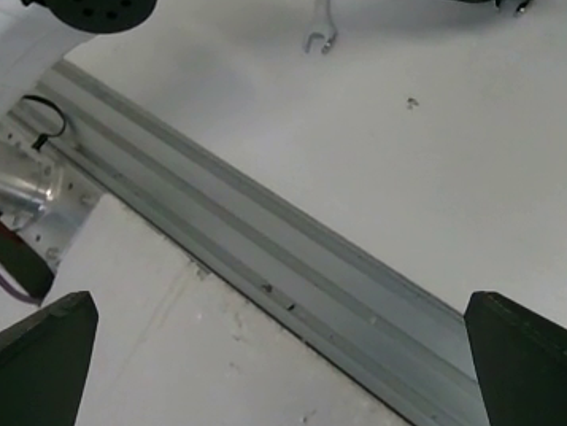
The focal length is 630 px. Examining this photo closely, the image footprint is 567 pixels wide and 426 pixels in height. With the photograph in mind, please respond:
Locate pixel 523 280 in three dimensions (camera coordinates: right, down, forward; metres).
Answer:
(0.158, 0.044, 0.409)

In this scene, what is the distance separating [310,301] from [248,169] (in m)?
0.128

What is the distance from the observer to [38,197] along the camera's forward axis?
60.8cm

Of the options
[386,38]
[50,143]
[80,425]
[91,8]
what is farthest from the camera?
[50,143]

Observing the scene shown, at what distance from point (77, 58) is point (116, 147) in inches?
5.21

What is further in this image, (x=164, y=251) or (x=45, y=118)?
(x=45, y=118)

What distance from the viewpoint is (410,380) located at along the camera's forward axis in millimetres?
427

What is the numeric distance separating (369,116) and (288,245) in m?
0.120

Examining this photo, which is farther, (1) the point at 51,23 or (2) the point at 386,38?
(2) the point at 386,38

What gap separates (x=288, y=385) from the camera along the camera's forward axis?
0.462 metres

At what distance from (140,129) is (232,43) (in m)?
0.121

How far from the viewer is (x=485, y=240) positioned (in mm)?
427

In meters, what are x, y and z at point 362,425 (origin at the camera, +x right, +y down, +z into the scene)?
(0.055, 0.146, 0.430)

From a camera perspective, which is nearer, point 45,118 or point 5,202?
point 5,202

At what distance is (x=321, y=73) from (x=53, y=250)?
1.007 ft

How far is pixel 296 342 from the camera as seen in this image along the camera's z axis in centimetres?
46.8

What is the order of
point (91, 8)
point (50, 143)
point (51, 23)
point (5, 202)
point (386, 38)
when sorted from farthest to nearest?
1. point (50, 143)
2. point (5, 202)
3. point (386, 38)
4. point (51, 23)
5. point (91, 8)

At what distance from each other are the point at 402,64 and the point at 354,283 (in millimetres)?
176

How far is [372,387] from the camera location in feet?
1.436

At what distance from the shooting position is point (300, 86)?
528 mm

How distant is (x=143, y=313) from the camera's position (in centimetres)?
53.8

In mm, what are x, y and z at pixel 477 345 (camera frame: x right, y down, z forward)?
(44, 30, 142)

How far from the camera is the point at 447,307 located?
42.8cm
